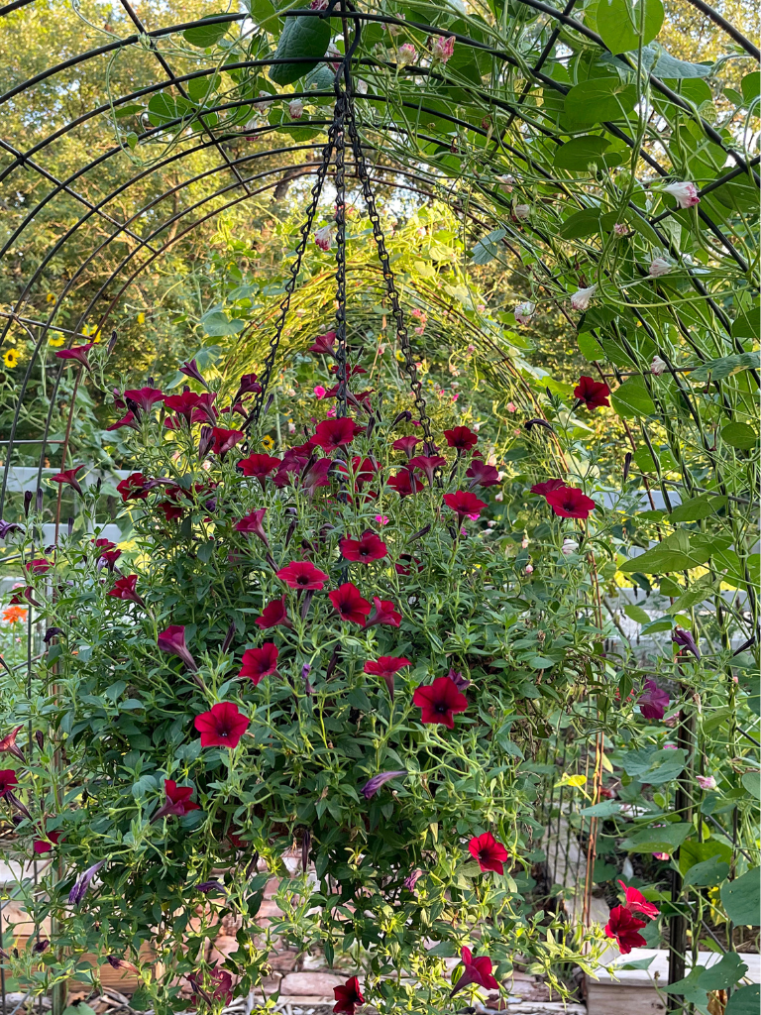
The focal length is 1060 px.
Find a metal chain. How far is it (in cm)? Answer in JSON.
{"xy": [389, 281], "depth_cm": 137.2}
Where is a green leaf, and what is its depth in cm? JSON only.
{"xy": [599, 99], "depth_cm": 111.9}
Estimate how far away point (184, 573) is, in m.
1.33
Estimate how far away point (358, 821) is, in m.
1.13
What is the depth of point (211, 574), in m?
1.29
